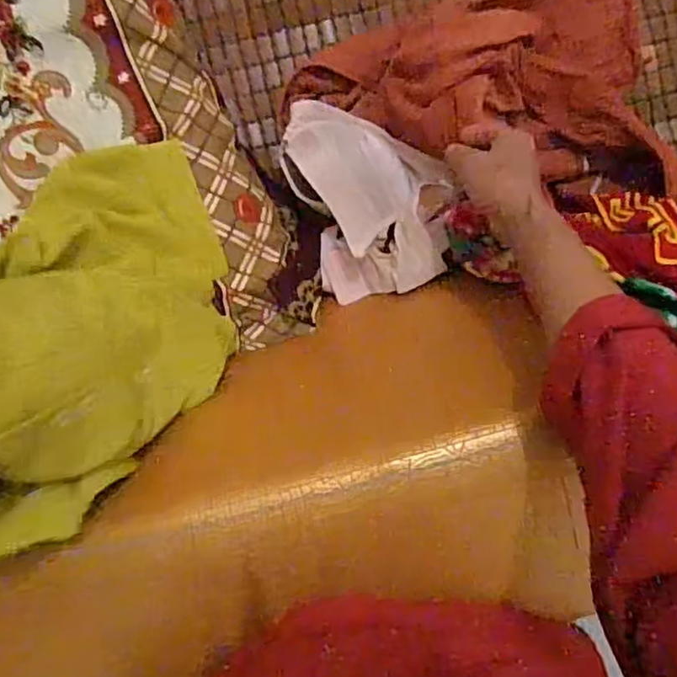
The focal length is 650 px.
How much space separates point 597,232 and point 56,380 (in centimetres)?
46.4

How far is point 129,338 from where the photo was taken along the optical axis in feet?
1.587

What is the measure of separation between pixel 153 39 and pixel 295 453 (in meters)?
0.380

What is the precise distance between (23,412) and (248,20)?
1.532ft

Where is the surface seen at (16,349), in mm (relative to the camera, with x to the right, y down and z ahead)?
(-182, 5, 374)

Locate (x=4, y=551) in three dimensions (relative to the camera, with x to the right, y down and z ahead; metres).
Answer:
(-0.202, 0.127, 0.415)

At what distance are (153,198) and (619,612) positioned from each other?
44.1 cm

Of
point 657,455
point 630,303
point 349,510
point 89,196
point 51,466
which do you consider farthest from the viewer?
point 89,196

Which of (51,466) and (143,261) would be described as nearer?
(51,466)

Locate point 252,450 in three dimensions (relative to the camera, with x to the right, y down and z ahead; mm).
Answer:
(-67, 84, 520)

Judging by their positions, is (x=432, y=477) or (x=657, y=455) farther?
(x=432, y=477)

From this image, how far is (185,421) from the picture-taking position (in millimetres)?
528

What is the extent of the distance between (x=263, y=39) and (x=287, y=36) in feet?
0.083

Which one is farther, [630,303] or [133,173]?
[133,173]

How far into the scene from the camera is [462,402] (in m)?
0.529

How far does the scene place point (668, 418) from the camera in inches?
12.54

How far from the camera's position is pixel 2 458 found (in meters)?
0.382

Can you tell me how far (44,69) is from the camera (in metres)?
0.530

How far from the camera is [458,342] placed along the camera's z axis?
56.5cm

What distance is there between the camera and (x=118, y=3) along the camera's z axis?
53.6 centimetres

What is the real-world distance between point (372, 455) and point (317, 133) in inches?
11.69

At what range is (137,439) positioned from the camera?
47.4 cm

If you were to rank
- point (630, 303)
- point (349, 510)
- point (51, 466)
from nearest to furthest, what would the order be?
point (630, 303) → point (51, 466) → point (349, 510)
